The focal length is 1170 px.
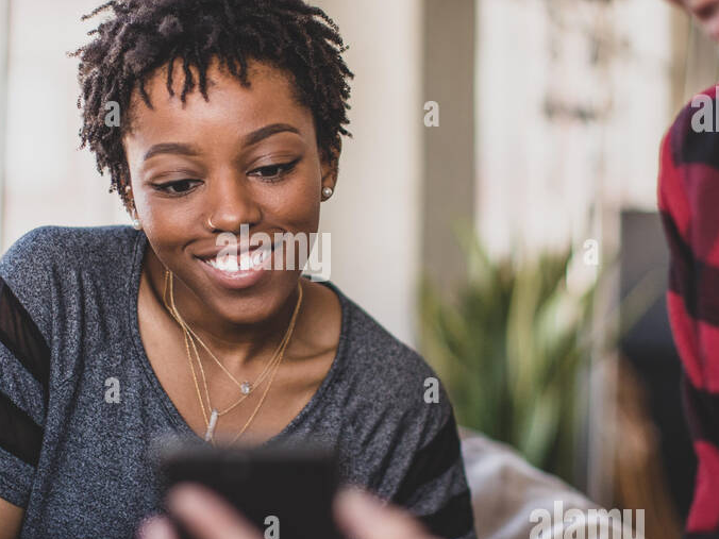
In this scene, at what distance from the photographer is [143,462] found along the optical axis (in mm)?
1223

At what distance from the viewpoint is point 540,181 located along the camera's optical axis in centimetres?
439

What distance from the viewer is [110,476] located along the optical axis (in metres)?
1.21

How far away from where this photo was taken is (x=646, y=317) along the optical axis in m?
3.21

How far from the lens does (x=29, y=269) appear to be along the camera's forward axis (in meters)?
1.26

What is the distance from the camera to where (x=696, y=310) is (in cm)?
96

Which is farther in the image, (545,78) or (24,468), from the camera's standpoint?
(545,78)

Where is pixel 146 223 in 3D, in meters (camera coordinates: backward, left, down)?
(-1.23, 0.23, -0.05)

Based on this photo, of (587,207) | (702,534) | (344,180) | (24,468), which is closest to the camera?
(702,534)

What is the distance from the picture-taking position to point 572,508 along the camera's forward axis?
193 cm

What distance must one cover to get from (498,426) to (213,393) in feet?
7.08

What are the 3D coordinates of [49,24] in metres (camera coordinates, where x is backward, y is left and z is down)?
(-2.82, 0.76, -0.60)

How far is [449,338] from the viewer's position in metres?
3.42

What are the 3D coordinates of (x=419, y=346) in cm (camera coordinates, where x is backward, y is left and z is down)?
(-365, -18, 24)

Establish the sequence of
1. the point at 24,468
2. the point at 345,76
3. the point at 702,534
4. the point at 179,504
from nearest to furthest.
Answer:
the point at 179,504 → the point at 702,534 → the point at 24,468 → the point at 345,76

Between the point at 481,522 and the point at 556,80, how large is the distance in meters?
2.79

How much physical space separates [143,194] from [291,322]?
248mm

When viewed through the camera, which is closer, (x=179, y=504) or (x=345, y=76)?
(x=179, y=504)

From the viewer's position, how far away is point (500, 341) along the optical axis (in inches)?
132

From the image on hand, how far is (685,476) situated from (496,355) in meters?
0.66

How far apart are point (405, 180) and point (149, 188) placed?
2.58 meters

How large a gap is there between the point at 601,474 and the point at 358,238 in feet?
3.53

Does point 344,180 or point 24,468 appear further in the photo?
point 344,180
